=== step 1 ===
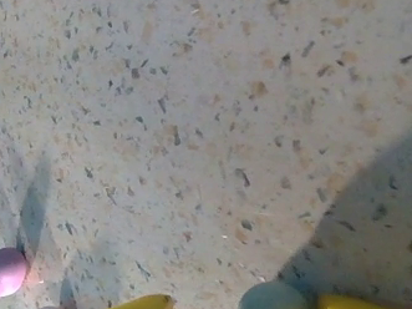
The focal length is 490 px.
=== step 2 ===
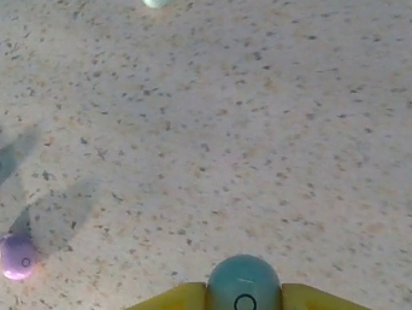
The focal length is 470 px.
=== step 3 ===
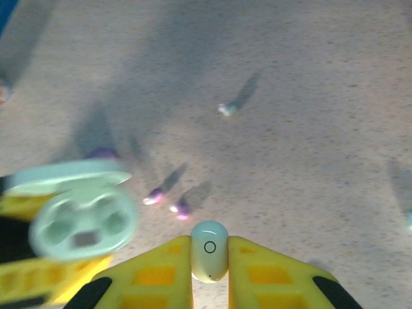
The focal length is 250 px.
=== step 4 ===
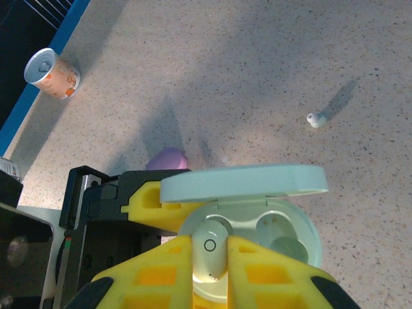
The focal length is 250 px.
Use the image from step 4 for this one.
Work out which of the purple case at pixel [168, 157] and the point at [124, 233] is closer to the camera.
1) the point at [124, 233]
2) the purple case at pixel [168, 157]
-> 1) the point at [124, 233]
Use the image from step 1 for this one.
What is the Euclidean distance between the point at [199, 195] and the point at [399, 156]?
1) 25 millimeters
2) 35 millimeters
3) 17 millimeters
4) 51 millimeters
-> 4) 51 millimeters
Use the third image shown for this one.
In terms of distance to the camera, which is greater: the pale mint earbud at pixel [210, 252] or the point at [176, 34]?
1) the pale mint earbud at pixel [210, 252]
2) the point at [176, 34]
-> 2) the point at [176, 34]
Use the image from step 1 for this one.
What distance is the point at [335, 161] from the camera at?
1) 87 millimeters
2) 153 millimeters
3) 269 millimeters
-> 1) 87 millimeters
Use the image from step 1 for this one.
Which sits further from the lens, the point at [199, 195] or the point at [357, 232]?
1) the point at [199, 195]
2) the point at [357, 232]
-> 1) the point at [199, 195]
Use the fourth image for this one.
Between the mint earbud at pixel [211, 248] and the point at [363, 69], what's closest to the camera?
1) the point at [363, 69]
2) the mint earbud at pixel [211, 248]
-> 2) the mint earbud at pixel [211, 248]
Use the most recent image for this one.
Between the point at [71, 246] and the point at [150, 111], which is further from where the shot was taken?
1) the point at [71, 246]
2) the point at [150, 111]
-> 2) the point at [150, 111]
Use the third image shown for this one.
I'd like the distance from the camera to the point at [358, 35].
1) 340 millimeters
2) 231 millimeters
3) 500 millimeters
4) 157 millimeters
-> 1) 340 millimeters
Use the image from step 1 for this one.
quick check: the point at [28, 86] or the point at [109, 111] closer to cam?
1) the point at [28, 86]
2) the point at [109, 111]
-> 2) the point at [109, 111]
